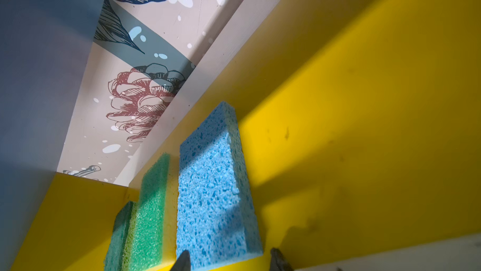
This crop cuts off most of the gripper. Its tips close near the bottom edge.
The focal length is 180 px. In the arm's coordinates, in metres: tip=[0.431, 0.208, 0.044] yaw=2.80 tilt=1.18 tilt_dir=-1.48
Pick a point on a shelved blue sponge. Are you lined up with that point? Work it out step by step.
Shelved blue sponge: pixel (218, 235)
Where the gripper would land, going straight down: (234, 258)
Error right in the image ≈ -0.013 m
Error up in the image ≈ 0.012 m
Image right, in the arm's axes = (cos(yaw), sin(yaw)) = (cos(2.80), sin(2.80)) = (-0.942, 0.335)
Image up, in the arm's axes = (-sin(yaw), cos(yaw)) = (-0.335, -0.942)
Move = error right * image right + error up * image up = -0.013 * (-0.942, 0.335) + 0.012 * (-0.335, -0.942) = (0.008, -0.016) m
Target = tip + move = (0.431, 0.208) + (0.008, -0.016) = (0.439, 0.192) m
Length of the move = sqrt(0.008^2 + (-0.016)^2) = 0.018 m
Lined up (within 0.02 m)? 0.018 < 0.02, so yes
